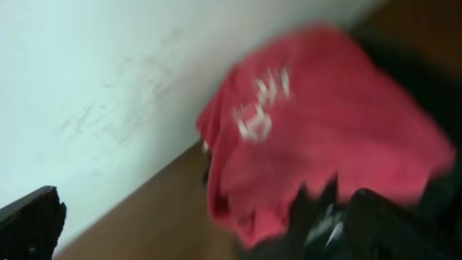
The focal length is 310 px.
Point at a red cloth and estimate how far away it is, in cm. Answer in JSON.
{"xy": [308, 119], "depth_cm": 28.9}
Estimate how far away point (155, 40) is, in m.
0.371
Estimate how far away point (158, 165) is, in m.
0.552
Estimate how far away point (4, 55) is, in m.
0.323
